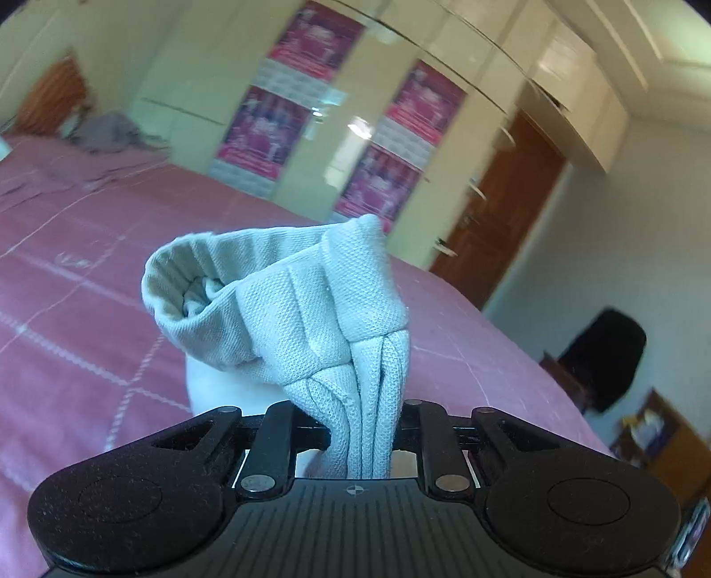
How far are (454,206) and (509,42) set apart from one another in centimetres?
132.7

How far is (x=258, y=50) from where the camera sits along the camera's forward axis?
1320mm

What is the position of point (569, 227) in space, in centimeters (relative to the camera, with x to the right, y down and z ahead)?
(202.7, -74.8, 261.4)

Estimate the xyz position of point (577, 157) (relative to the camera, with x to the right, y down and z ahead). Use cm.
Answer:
(219.0, -147.6, 250.1)

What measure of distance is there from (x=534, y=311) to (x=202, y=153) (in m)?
2.900

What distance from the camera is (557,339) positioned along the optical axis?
2434mm

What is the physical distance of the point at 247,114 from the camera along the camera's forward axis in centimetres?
149.6

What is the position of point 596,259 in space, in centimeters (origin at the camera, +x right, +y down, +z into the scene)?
(205.9, -40.1, 228.6)

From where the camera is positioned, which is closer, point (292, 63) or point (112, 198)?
point (112, 198)

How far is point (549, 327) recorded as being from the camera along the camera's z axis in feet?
8.363

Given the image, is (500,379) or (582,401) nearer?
(500,379)

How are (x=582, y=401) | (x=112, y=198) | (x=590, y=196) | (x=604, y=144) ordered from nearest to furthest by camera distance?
1. (x=112, y=198)
2. (x=582, y=401)
3. (x=604, y=144)
4. (x=590, y=196)

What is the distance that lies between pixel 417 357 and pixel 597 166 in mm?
3162

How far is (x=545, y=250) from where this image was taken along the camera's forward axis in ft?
9.244

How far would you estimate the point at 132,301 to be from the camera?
307mm

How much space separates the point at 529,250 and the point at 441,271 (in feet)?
3.431

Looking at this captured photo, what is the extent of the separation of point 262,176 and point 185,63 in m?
0.833

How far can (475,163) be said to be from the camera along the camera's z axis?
1.960 m

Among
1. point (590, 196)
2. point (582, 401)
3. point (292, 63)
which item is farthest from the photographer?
point (590, 196)

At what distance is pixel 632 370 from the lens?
1600 mm

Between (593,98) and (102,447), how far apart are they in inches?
133.21

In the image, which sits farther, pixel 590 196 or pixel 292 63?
pixel 590 196

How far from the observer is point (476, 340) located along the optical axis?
31.63 inches
